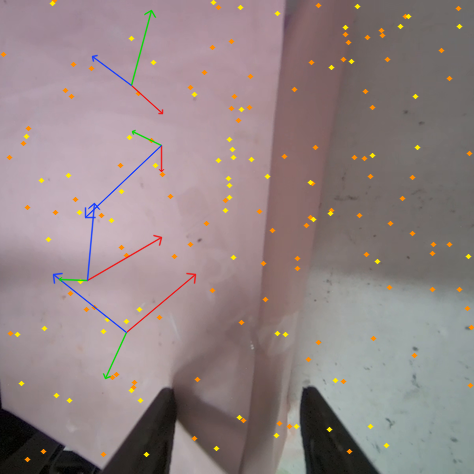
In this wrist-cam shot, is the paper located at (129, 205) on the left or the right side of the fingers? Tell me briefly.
That's left.
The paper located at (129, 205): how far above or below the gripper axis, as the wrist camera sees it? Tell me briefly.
Nudge it 6.1 cm up.
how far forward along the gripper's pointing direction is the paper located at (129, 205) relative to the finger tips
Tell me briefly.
The paper located at (129, 205): 2.2 cm.
